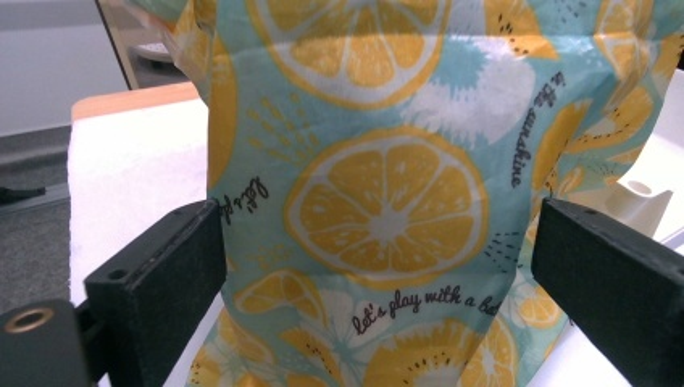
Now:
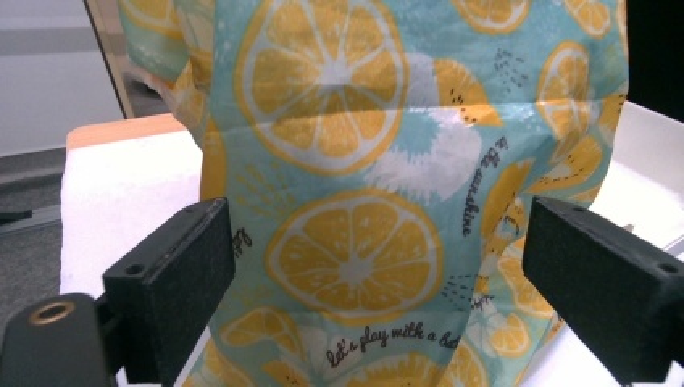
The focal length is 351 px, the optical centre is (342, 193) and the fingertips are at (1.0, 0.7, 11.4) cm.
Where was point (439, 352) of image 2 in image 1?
[478, 319]
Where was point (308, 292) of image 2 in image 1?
[332, 252]
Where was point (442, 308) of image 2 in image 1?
[484, 270]
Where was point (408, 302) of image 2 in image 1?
[446, 263]
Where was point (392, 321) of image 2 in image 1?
[426, 285]
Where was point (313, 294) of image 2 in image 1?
[338, 254]
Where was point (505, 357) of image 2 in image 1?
[534, 327]
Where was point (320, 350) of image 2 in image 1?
[344, 316]
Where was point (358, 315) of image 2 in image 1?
[388, 277]
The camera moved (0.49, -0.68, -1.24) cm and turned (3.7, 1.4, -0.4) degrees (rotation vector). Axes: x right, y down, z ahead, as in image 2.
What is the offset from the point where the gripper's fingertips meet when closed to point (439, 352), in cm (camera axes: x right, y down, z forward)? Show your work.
Same point in image 1: (478, 319)
Lens distortion: small
Corrected for the turn = (478, 319) rotated by (-3.7, -1.4, 0.4) degrees = (471, 345)
Parallax in x = 471 - 439 = 32 px
Pixels from centre = 471 - 342 = 129 px
Depth = (focal length · move right - pixels from centre · move ahead) / parallax = (351 · 0.49 - 129 · (-1.24)) / 32 = (171.99 - (-159.96)) / 32 = 331.95 / 32 = 10.4 cm
Right of the camera = (x - centre x) · depth / focal length = (439 - 342) · 10.4 / 351 = 2.9 cm
Down from the camera = (y - centre y) · depth / focal length = (352 - 193) · 10.4 / 351 = 4.7 cm
Offset = (right, down, depth) - fingertips = (2.9, 4.7, 10.4) - (1.0, 0.7, 11.4) = (1.9, 4.0, -1.0) cm
Would the fingertips close on that exact spot? no
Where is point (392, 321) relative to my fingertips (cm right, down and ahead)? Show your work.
Same point in image 1: (426, 285)
Lens distortion: small
Corrected for the turn = (426, 285) rotated by (-3.7, -1.4, 0.4) degrees = (418, 310)
Parallax in x = 418 - 392 = 26 px
Pixels from centre = 418 - 342 = 76 px
Depth = (focal length · move right - pixels from centre · move ahead) / parallax = (351 · 0.49 - 76 · (-1.24)) / 26 = (171.99 - (-94.24)) / 26 = 266.23 / 26 = 10.2 cm
Right of the camera = (x - centre x) · depth / focal length = (392 - 342) · 10.2 / 351 = 1.5 cm
Down from the camera = (y - centre y) · depth / focal length = (321 - 193) · 10.2 / 351 = 3.7 cm
Offset = (right, down, depth) - fingertips = (1.5, 3.7, 10.2) - (1.0, 0.7, 11.4) = (0.5, 3.0, -1.2) cm
Would the fingertips close on that exact spot? no
